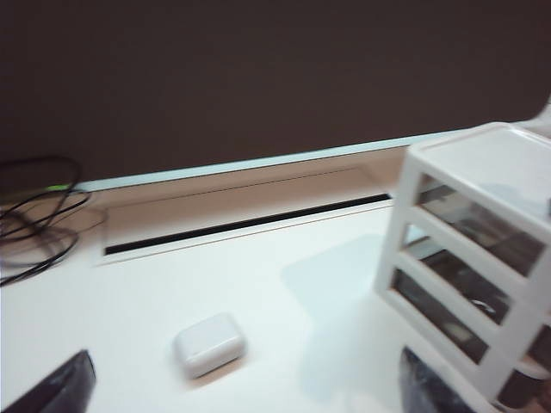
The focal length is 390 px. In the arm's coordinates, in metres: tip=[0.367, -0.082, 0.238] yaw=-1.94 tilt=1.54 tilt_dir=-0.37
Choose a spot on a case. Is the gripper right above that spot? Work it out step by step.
Case: pixel (210, 343)
Going straight down, the gripper lands: below the picture
Error right in the picture ≈ -0.052 m
Error up in the picture ≈ 0.156 m
Picture right, in the arm's axes = (cos(yaw), sin(yaw)) = (cos(-1.94), sin(-1.94)) = (-0.361, -0.933)
Picture up, in the arm's axes = (-sin(yaw), cos(yaw)) = (0.933, -0.361)
Move = error right × picture right + error up × picture up = -0.052 × (-0.361, -0.933) + 0.156 × (0.933, -0.361) = (0.164, -0.008) m
New position = tip + move = (0.367, -0.082) + (0.164, -0.008) = (0.531, -0.090) m
Length of the move = √(0.164² + (-0.008)²) = 0.164 m
Lined up (within 0.02 m)? 0.164 ≥ 0.02, so no
